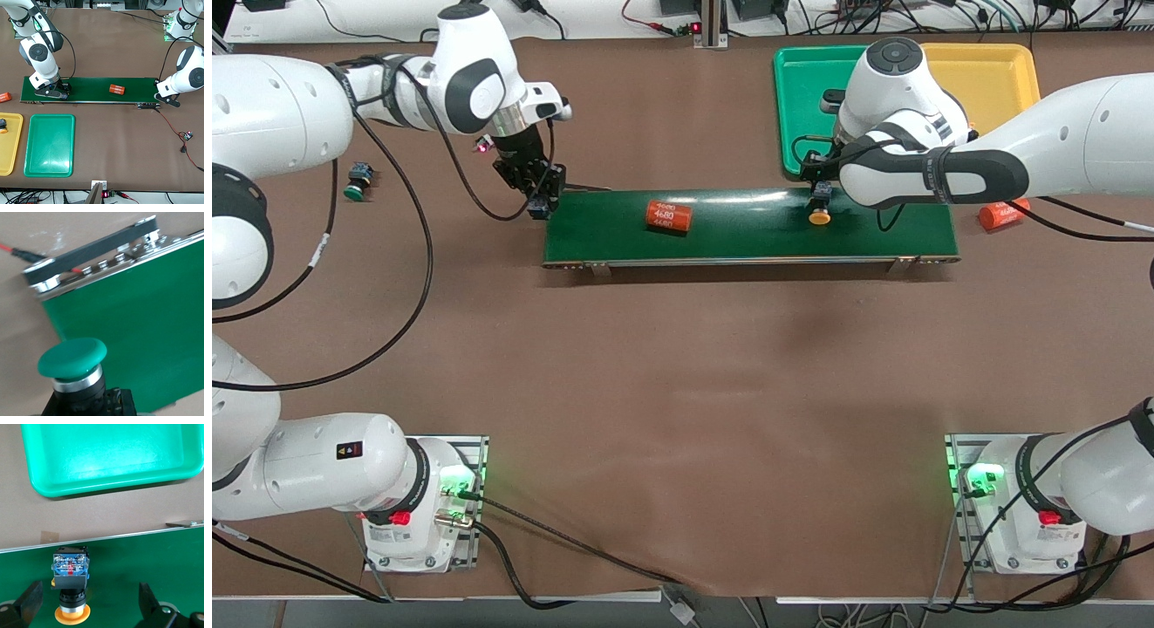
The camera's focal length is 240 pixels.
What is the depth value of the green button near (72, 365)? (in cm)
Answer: Roughly 12.7 cm
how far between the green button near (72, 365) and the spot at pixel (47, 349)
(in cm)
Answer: Roughly 15.5 cm
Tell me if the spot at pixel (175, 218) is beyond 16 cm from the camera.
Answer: Yes
